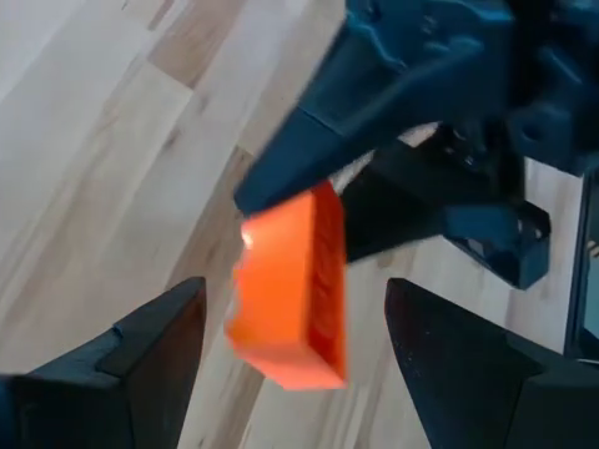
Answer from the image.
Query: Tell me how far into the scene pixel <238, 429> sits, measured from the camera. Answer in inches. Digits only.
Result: 10.2
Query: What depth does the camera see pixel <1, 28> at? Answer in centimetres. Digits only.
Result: 22.7
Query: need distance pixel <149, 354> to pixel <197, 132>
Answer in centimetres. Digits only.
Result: 23.8
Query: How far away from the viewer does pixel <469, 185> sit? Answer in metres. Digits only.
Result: 0.147
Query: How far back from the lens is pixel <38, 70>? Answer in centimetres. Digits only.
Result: 23.4
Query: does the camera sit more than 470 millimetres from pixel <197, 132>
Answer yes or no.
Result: No
